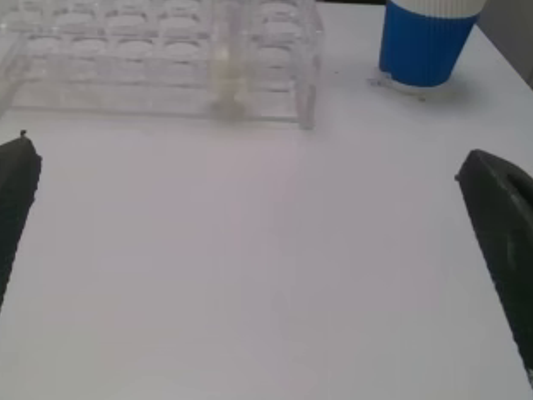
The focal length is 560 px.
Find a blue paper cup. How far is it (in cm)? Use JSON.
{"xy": [433, 12], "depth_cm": 40.9}
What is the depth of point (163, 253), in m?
0.314
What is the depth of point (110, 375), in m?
0.256
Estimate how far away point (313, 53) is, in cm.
38.5
